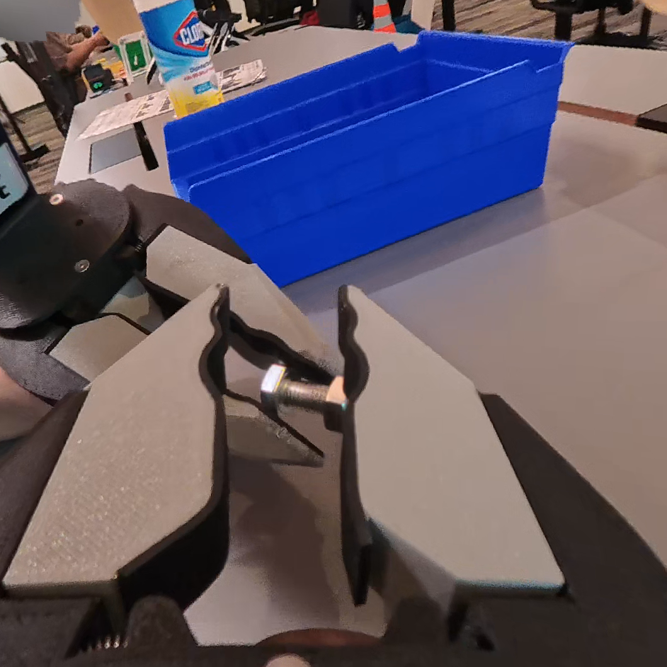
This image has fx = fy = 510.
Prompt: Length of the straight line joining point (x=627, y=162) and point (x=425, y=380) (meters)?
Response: Around 0.426 meters.

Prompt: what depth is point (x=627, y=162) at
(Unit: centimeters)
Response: Around 43.7 centimeters.

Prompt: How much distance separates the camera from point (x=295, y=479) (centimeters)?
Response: Around 25.0 centimeters.

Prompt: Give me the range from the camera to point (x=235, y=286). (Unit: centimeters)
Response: Around 18.1 centimeters.

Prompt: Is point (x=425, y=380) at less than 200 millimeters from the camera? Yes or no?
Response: Yes.

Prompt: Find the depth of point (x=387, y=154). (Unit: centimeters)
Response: Around 35.7 centimeters.

